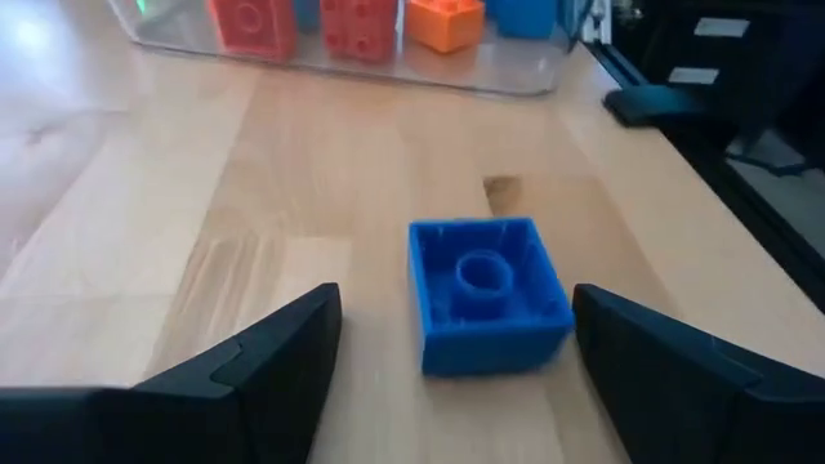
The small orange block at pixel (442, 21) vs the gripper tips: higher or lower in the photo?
The small orange block at pixel (442, 21) is higher in the photo.

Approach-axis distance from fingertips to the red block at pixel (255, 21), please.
12.7 centimetres more.

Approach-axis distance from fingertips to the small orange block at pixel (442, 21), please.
14.6 centimetres more.

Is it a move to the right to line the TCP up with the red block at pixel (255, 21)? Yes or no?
no

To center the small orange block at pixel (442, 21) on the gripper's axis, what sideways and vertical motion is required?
Shift 0.3 centimetres right and 8.7 centimetres up.

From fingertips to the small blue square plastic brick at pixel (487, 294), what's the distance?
approx 1.9 centimetres

